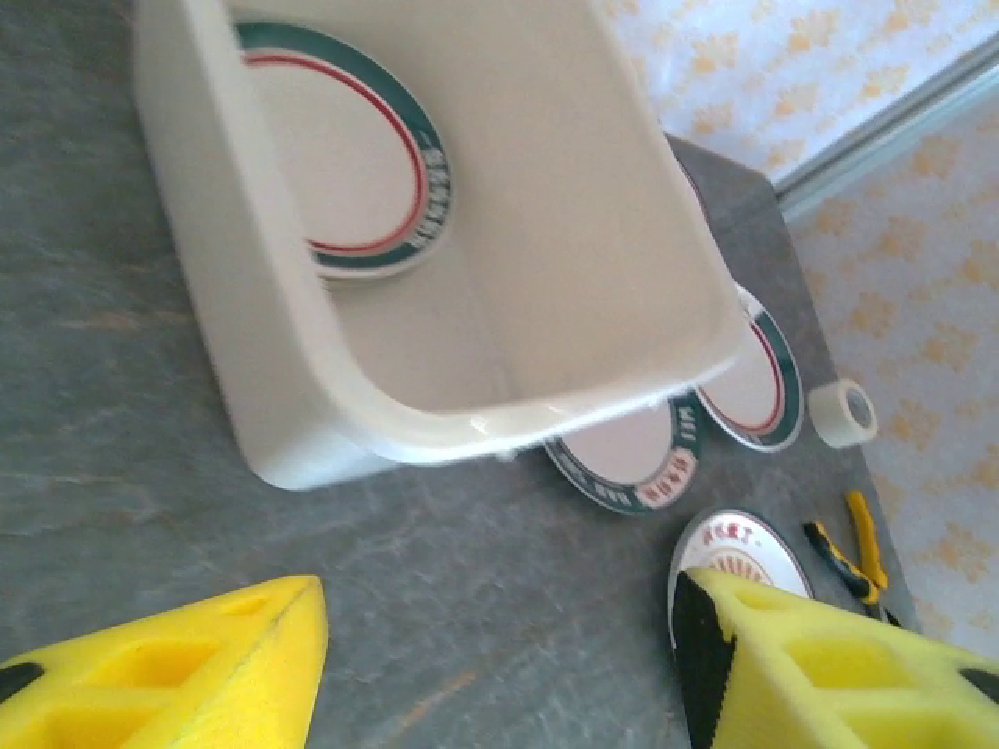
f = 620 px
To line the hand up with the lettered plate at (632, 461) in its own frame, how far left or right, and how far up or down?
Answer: right: 10.2 centimetres, down: 19.3 centimetres
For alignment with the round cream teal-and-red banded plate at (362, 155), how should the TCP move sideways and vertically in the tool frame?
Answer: left: 9.2 centimetres, up: 2.7 centimetres
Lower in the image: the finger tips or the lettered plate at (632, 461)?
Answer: the finger tips
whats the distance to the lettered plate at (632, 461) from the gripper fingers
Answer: 39.5 centimetres
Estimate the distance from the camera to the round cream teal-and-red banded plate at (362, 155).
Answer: 40.7 centimetres
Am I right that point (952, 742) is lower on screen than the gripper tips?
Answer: yes
